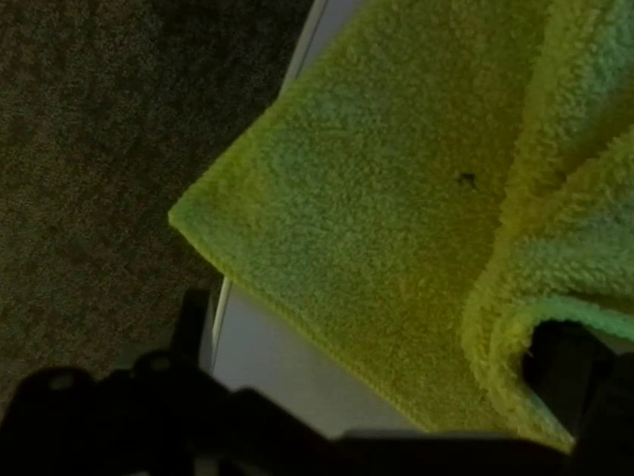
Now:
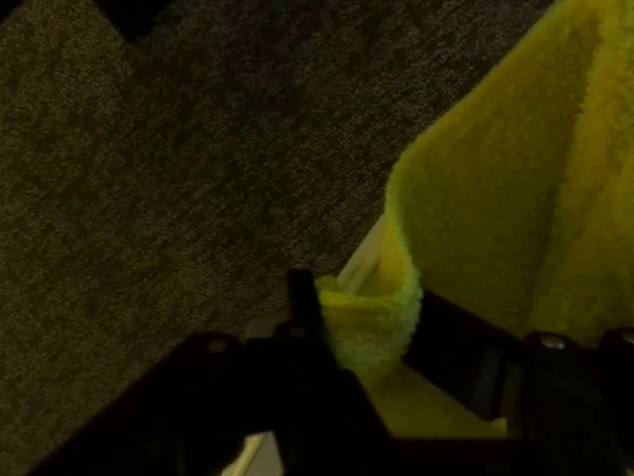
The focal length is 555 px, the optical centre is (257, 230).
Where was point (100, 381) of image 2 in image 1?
hidden
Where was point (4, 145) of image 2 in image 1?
[67, 121]
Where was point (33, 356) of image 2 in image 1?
[138, 306]
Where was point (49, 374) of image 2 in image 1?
[155, 320]
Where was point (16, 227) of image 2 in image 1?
[95, 194]
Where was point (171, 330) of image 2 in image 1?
hidden
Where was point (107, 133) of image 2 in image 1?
[153, 89]
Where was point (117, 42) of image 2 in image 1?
out of view
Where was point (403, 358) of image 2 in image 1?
moved
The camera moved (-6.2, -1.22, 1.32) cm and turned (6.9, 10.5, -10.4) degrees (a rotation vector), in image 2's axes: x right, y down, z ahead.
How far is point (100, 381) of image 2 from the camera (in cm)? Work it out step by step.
Match in image 1: hidden, so can't triangulate
Depth ≈ 103.6 cm
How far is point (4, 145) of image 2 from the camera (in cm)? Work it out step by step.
Match in image 1: (67, 121)
Lens distortion: small
Corrected for the turn = (67, 121) rotated by (-6.9, -10.5, 10.4) degrees = (-31, 139)
Disparity in x = -31 − 4 = -35 px
Pixels from centre = -31 − 257 = -288 px
Depth = (focal length × move right − pixels from centre × move ahead) / disparity = (555 × (-6.2) − (-288) × 1.32) / (-35) = (-3441 − (-380.16)) / (-35) = -3060.84 / (-35) = 87.5 cm
